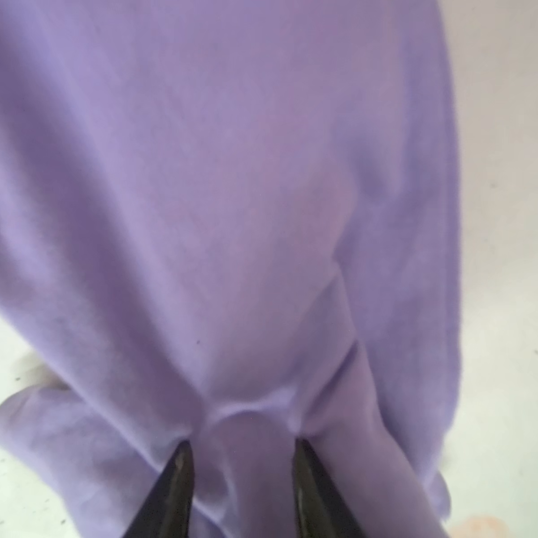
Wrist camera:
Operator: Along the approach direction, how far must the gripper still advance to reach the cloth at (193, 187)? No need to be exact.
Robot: The cloth at (193, 187): 4 centimetres.
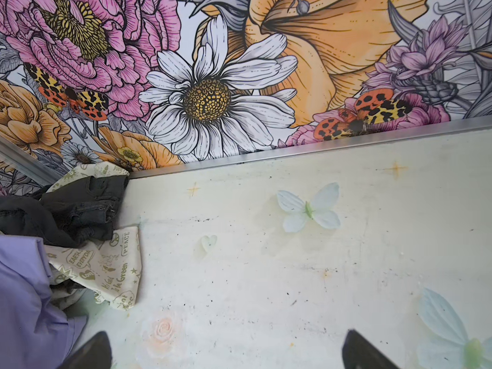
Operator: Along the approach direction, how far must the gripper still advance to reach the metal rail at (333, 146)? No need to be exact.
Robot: The metal rail at (333, 146): 38 centimetres.
